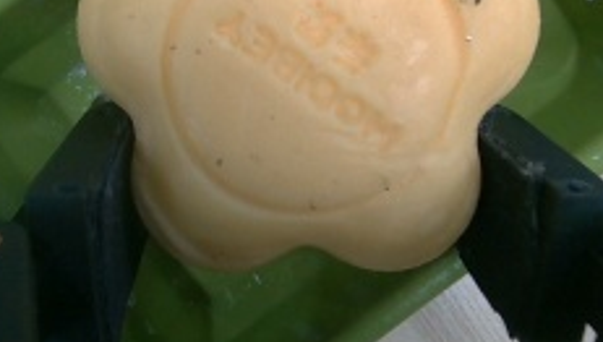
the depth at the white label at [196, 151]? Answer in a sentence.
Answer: There isn't a white label in this view.
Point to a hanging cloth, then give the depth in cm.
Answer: No hanging cloth in view, so I can't say.
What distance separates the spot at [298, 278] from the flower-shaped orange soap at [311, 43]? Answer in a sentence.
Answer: From the spot at [298, 278] to the flower-shaped orange soap at [311, 43] it is 6.6 cm.
